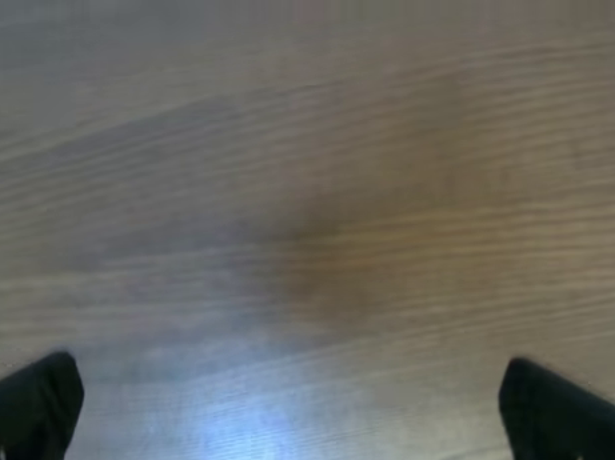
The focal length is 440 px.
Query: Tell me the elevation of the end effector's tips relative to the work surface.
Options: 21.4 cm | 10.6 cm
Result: 21.4 cm
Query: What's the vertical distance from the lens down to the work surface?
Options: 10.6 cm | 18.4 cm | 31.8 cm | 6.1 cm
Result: 31.8 cm
